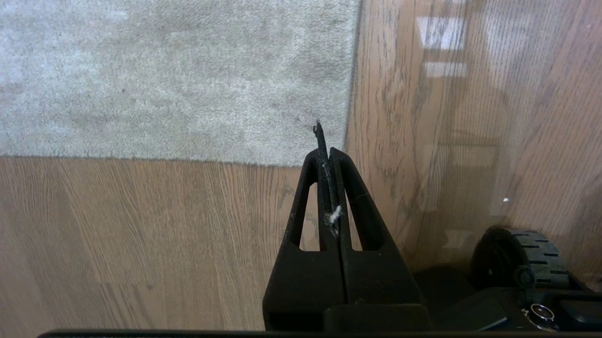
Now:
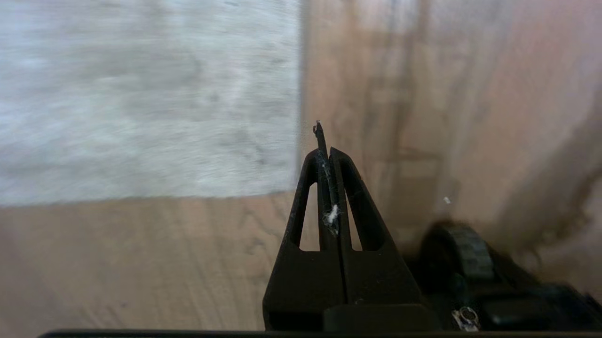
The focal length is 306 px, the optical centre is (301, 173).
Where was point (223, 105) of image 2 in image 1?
[278, 64]
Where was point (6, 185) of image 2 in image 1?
[73, 135]
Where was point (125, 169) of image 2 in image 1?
[178, 127]
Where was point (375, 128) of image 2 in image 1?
[428, 105]
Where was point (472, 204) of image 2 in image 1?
[536, 208]
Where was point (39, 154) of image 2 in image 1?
[106, 105]
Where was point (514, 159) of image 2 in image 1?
[586, 155]
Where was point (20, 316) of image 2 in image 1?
[53, 286]
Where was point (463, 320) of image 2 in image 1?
[537, 317]
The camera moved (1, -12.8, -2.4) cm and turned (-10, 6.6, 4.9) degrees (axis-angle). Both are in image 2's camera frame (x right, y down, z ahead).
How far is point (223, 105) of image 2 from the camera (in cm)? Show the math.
In image 1: (278, 64)
Lens distortion: small
Without the rotation = (278, 64) rotated by (10, -6.6, -4.9) degrees = (226, 1)
Shift in y = 1 - 105 = -104 px
Pixels from centre = 1 - 173 = -172 px
Depth = (focal length * move down - pixels from centre * move ahead) / shift = (306 * (-12.8) - (-172) * (-2.4)) / (-104) = (-3916.8 - 412.8) / (-104) = -4329.6 / (-104) = 41.6 cm
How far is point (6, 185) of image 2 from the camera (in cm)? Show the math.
In image 1: (73, 135)
Lens distortion: small
Without the rotation = (73, 135) rotated by (10, -6.6, -4.9) degrees = (-2, 96)
Shift in y = 96 - 185 = -89 px
Pixels from centre = 96 - 173 = -77 px
Depth = (focal length * move down - pixels from centre * move ahead) / shift = (306 * (-12.8) - (-77) * (-2.4)) / (-89) = (-3916.8 - 184.8) / (-89) = -4101.6 / (-89) = 46.1 cm
